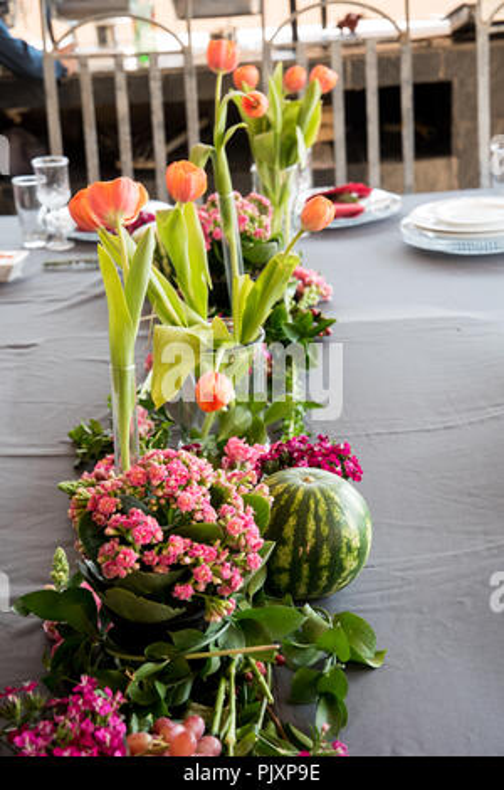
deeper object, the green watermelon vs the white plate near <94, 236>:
white plate
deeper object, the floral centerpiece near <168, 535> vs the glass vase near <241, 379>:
glass vase
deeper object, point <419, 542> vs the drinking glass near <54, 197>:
drinking glass near <54, 197>
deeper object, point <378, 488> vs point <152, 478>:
point <378, 488>
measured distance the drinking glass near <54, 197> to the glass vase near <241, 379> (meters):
1.35
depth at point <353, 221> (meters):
3.38
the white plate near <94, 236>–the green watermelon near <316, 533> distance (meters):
1.66
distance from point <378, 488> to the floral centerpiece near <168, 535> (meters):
0.53
